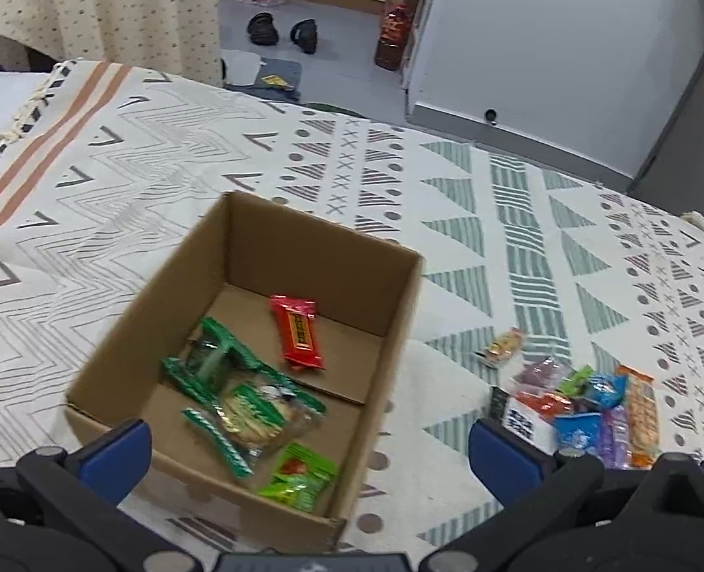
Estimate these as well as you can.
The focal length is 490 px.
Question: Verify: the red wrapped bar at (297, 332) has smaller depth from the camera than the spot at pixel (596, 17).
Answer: Yep.

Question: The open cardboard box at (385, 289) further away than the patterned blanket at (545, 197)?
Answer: Nope.

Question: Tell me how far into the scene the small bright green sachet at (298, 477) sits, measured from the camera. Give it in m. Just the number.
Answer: 0.271

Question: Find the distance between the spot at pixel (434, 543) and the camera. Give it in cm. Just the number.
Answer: 29.1

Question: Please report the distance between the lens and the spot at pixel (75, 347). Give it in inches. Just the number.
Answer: 13.1

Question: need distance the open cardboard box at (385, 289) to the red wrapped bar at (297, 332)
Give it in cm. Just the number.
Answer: 7.2

